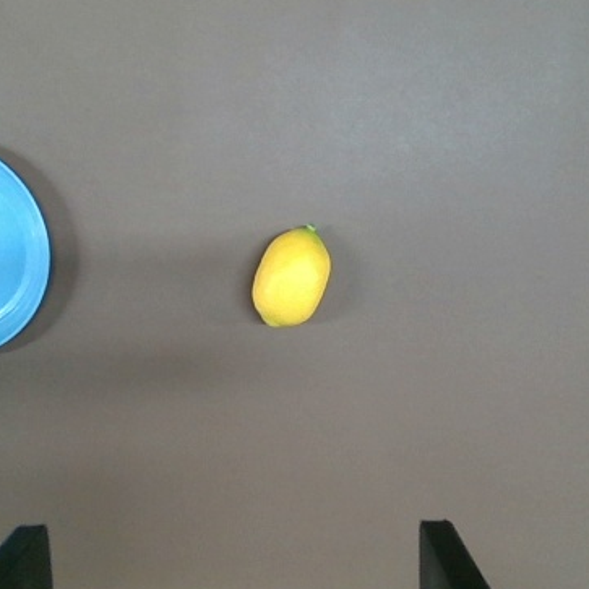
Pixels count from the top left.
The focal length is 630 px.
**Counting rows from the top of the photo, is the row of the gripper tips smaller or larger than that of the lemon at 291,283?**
larger

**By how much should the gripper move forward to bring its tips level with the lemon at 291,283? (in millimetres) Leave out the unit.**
361

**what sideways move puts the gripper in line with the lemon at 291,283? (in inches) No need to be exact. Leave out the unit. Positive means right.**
1

